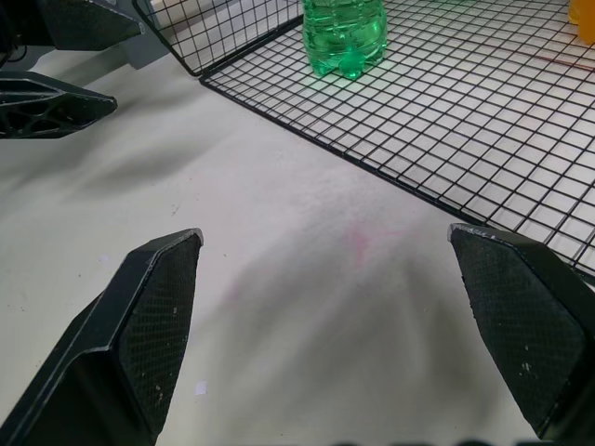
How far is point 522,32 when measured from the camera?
26.4 centimetres

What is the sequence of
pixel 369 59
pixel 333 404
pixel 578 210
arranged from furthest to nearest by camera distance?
pixel 369 59 > pixel 578 210 > pixel 333 404

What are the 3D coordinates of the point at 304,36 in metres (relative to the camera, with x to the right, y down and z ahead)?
(0.009, -0.136, 0.269)

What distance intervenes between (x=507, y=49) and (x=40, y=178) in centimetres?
33.6

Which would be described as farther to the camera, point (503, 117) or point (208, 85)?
point (208, 85)

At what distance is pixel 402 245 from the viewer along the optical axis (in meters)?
0.167

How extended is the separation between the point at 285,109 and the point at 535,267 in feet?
0.712

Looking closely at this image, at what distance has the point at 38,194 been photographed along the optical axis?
0.239 metres

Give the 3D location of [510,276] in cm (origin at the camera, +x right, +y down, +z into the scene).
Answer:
(4.5, 1.2, 7.5)

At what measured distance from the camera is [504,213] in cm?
16.8

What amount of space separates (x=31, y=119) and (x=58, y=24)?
0.269 feet

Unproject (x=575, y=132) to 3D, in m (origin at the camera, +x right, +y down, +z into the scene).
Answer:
(0.150, -0.047, 0.192)

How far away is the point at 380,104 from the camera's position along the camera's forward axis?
0.243 metres

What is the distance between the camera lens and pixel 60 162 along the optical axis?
0.261 m

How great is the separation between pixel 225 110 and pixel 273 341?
185 millimetres

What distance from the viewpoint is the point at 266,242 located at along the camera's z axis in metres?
0.182

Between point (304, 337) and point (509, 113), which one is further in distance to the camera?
point (509, 113)

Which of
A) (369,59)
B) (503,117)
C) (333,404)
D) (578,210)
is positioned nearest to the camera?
(333,404)

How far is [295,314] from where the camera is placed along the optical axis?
0.154 m

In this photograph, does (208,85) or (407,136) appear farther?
(208,85)

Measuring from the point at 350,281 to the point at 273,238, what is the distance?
45 mm

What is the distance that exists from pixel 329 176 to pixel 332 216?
0.031 meters

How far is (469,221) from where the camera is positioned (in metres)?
0.169
